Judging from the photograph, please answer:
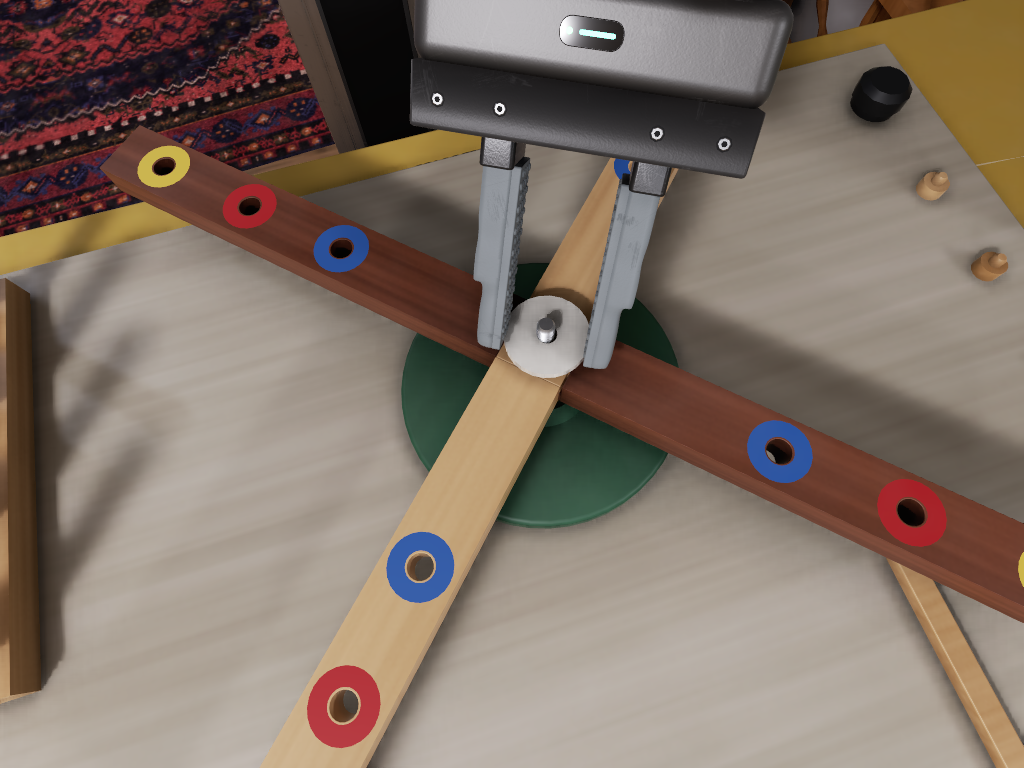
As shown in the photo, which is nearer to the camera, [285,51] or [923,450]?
[923,450]

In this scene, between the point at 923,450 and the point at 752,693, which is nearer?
the point at 752,693

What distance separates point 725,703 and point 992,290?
0.912 ft

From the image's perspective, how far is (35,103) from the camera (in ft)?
5.031

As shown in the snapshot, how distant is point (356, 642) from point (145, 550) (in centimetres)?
14.5

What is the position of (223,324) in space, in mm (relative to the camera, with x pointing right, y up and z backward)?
(-166, 34, -341)

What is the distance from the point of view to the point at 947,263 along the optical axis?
34.7 centimetres

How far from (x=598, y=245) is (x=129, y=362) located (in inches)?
10.52

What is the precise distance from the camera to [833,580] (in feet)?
0.939

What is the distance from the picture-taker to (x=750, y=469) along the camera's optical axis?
24.5cm

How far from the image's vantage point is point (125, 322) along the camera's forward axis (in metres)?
0.342

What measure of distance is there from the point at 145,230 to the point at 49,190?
4.694ft

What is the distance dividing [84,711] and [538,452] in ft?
0.789

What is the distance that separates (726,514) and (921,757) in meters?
0.127

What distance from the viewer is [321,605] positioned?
0.937 feet

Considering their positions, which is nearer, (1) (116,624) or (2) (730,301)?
(1) (116,624)

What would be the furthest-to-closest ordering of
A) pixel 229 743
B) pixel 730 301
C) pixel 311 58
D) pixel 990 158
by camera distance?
pixel 311 58, pixel 990 158, pixel 730 301, pixel 229 743

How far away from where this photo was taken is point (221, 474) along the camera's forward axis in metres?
0.309

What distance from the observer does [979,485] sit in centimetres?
30.1

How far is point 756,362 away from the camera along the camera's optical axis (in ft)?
1.073

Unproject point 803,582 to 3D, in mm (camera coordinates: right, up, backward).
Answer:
(141, -96, -286)

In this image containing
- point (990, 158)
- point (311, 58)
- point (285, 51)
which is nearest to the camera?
point (990, 158)

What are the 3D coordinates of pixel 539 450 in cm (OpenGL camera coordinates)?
(1.4, -3.4, -29.8)
